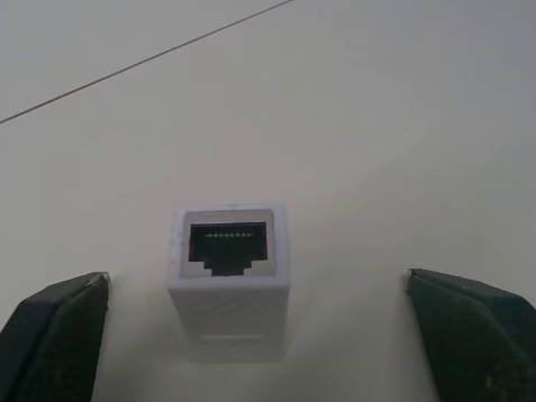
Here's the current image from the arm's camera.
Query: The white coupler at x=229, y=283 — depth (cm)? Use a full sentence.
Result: The distance from the camera to the white coupler at x=229, y=283 is 7.7 cm.
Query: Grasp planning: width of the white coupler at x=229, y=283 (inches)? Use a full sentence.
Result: The span of the white coupler at x=229, y=283 from edge to edge is 0.8 in.
